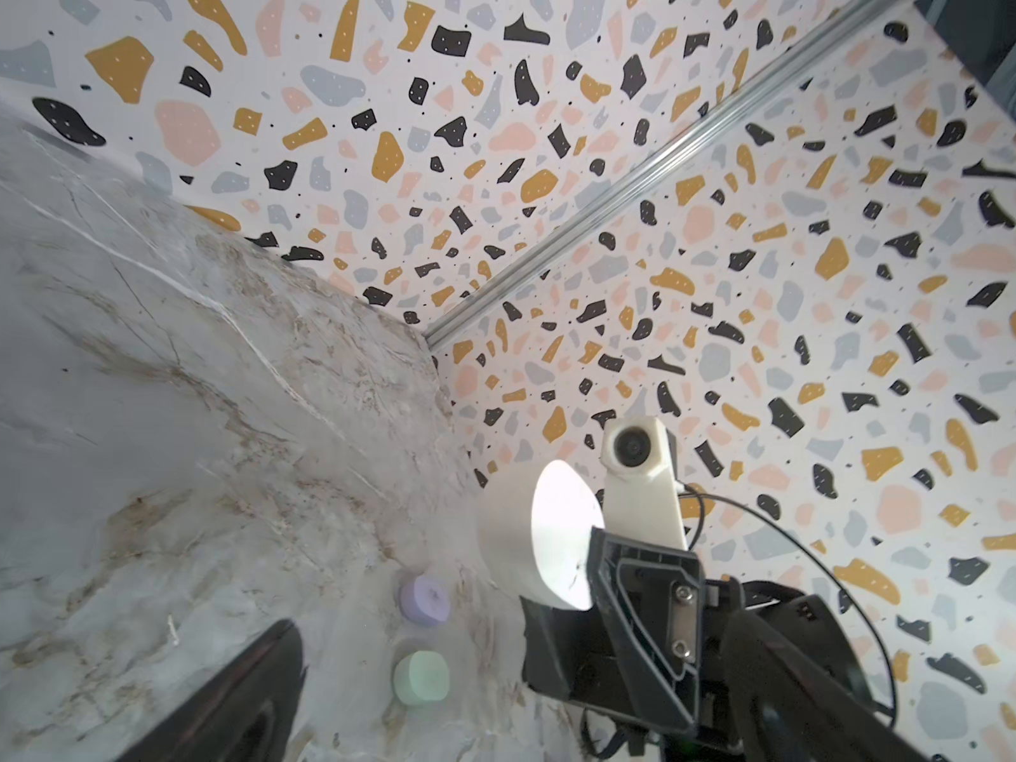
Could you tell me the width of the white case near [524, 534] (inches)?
1.5 in
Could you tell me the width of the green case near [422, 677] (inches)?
2.2 in
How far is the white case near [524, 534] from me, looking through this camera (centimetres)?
12.5 cm
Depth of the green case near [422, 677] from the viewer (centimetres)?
39.8 cm
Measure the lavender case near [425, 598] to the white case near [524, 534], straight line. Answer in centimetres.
37.6 cm
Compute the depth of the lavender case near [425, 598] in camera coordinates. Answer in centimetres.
45.3 cm
